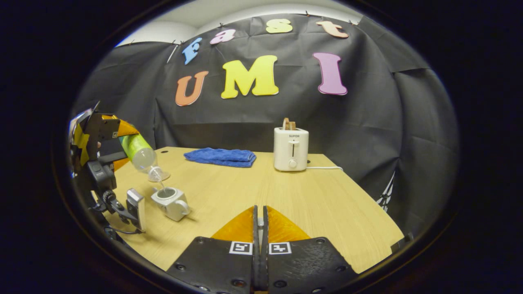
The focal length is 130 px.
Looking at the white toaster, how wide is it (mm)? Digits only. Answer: 124
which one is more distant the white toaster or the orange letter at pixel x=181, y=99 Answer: orange letter
